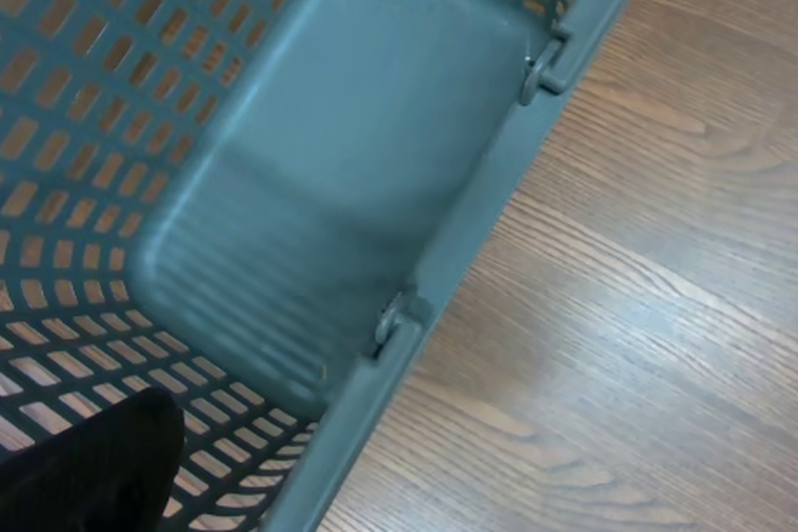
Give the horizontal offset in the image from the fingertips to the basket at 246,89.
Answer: 19.9 cm to the left.
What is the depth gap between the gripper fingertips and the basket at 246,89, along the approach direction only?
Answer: Roughly 40.0 cm.
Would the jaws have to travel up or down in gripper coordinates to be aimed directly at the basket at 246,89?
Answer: Down.
